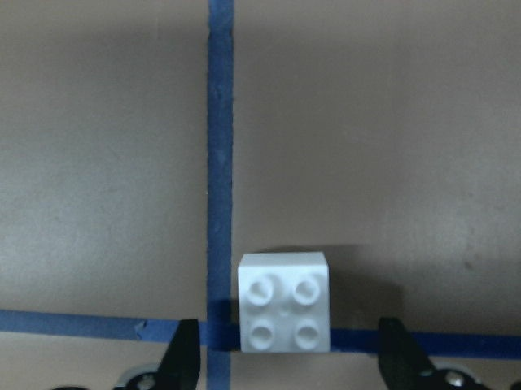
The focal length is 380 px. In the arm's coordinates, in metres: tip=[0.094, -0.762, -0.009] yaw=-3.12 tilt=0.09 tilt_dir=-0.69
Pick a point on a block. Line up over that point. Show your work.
Block: at (282, 286)
Where the gripper would land: (291, 331)
Offset right in the picture ≈ -0.002 m
Offset up in the picture ≈ 0.026 m
Picture right, in the arm's axes = (cos(yaw), sin(yaw)) = (cos(-3.12), sin(-3.12)) = (-1.000, -0.022)
Picture up, in the arm's axes = (-sin(yaw), cos(yaw)) = (0.022, -1.000)
Move = offset right × picture right + offset up × picture up = -0.002 × (-1.000, -0.022) + 0.026 × (0.022, -1.000) = (0.003, -0.026) m
Goal = tip + move = (0.094, -0.762) + (0.003, -0.026) = (0.097, -0.788) m
Distance to move = √(0.003² + (-0.026)²) = 0.026 m
Lined up already (within 0.02 m)? 0.026 ≥ 0.02, so no
